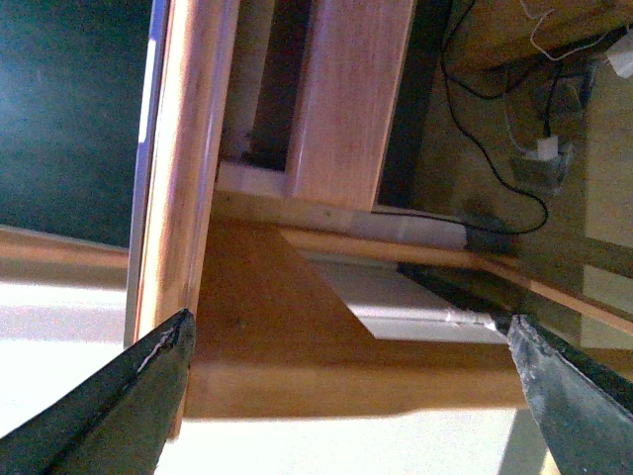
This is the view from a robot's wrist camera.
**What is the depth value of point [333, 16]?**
From the viewpoint of this photo, point [333, 16] is 166 millimeters away.

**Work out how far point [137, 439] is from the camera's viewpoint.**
Along the camera's viewing axis, point [137, 439] is 76 millimeters out.

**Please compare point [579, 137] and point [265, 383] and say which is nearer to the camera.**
From the camera's viewpoint, the closer of point [579, 137] and point [265, 383] is point [265, 383].

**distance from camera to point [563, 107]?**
Seen from the camera, point [563, 107] lies at a depth of 782 millimeters.

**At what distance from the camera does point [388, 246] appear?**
The image puts point [388, 246] at a depth of 772 millimeters.

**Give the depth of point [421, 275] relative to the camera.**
Relative to the camera, point [421, 275] sits at a depth of 899 millimeters.

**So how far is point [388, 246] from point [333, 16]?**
Straight-line distance, point [388, 246] to point [333, 16]: 629 millimeters.

